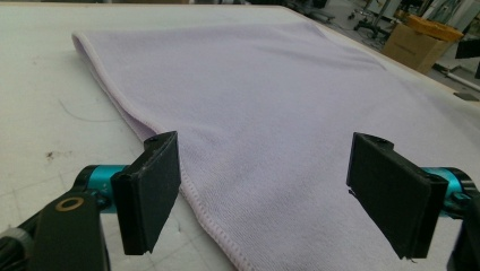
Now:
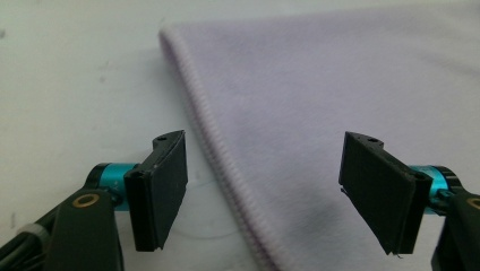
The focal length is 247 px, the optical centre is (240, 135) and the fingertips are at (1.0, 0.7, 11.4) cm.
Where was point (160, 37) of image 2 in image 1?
[73, 38]
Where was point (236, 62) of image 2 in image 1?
[131, 59]
